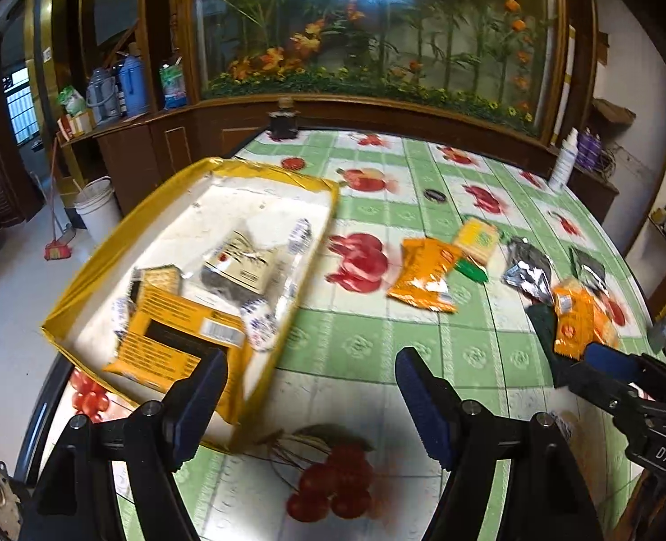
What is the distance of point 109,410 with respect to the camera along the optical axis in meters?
0.14

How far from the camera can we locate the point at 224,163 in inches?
12.70

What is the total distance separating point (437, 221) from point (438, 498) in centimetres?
30.5

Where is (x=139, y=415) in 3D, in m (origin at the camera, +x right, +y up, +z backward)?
(-0.057, -0.044, -0.060)

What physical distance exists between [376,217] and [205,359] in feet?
0.92

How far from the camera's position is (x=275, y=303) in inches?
7.92

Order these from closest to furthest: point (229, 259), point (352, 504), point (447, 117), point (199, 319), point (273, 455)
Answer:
point (352, 504)
point (273, 455)
point (199, 319)
point (229, 259)
point (447, 117)

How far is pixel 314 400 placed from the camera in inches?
6.88

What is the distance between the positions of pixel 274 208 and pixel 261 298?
155 mm

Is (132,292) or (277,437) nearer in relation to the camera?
(277,437)

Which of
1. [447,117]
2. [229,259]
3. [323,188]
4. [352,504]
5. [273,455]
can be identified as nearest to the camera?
[352,504]

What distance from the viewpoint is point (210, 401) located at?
8.4 cm

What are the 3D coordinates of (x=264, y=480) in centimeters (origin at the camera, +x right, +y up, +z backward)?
(-3.9, -12.9, -13.1)

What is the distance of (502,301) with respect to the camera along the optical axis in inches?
9.73

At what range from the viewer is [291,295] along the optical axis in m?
0.20

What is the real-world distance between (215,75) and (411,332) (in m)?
1.45

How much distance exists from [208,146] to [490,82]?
57.68 inches

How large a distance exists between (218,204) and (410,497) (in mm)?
353

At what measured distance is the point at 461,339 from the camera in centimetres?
21.5

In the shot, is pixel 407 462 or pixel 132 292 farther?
pixel 132 292

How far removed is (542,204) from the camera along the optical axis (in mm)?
431

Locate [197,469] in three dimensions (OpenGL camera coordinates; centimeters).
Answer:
(-8.4, -12.8, -12.8)

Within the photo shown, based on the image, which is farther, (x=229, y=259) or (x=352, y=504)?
(x=229, y=259)
